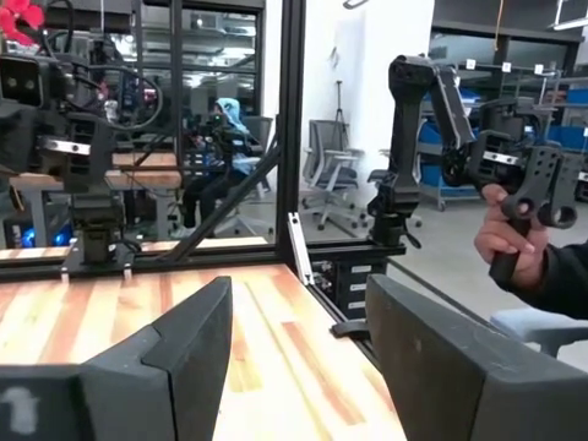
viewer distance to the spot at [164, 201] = 196.7 centimeters
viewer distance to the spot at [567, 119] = 492.5 centimeters
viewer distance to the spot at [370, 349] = 53.1 centimeters
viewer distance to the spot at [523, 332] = 78.9 centimeters
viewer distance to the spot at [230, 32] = 430.4 centimeters
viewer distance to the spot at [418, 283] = 295.8 centimeters
